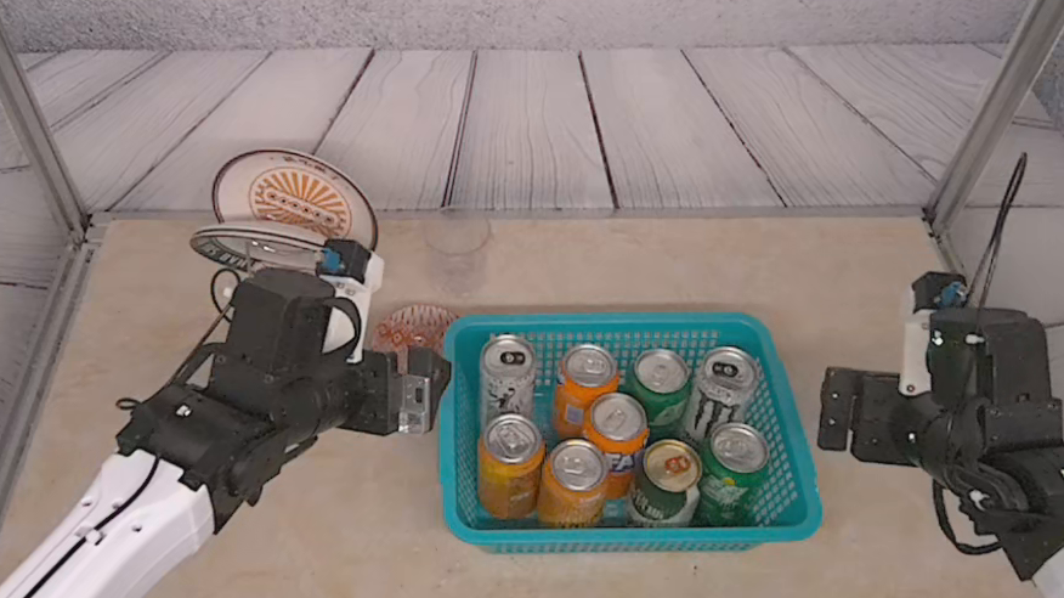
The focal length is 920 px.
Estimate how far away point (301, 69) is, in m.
1.096
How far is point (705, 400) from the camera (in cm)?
90.1
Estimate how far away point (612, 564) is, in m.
0.913
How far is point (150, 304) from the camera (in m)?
1.155
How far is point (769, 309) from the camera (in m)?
1.139
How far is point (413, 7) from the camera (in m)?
1.038
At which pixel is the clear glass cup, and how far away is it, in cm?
(462, 240), 112.6 cm
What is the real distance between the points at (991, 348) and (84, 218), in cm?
110.5
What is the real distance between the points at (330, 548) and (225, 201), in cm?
41.4
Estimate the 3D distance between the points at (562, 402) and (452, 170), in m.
0.403
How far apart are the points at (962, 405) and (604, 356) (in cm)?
39.9
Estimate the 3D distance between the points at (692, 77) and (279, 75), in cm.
49.7
